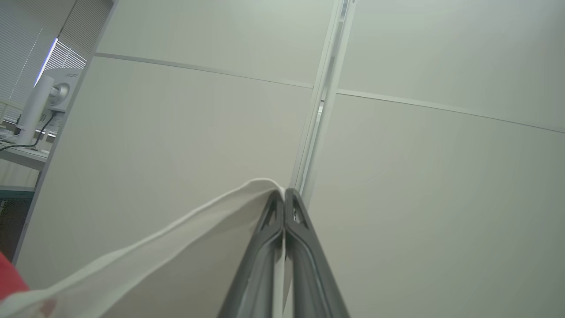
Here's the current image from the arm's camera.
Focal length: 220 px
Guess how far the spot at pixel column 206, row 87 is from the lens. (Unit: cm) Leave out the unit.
65.5
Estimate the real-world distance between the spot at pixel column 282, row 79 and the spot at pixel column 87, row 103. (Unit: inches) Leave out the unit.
25.1
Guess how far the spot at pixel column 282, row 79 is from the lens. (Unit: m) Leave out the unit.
0.636
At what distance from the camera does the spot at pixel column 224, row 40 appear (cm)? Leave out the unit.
68.1
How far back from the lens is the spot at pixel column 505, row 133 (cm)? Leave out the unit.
54.3
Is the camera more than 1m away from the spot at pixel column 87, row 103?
no
